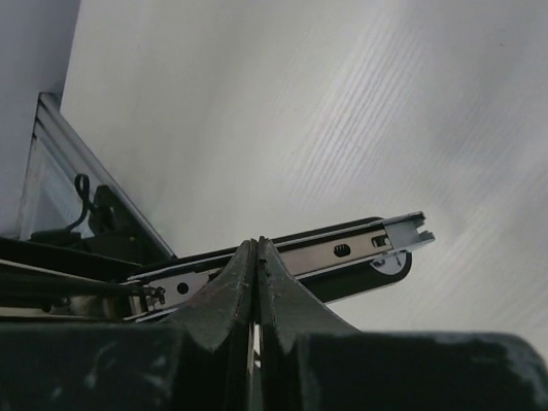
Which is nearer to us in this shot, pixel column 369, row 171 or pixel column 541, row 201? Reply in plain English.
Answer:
pixel column 541, row 201
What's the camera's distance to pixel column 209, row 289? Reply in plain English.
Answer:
Maybe 3.8 in.
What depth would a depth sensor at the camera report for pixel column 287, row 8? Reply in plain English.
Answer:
It's 11.8 in away.
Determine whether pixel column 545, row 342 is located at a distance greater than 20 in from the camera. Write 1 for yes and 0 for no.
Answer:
0
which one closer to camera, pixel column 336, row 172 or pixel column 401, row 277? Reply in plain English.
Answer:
I'd say pixel column 401, row 277.
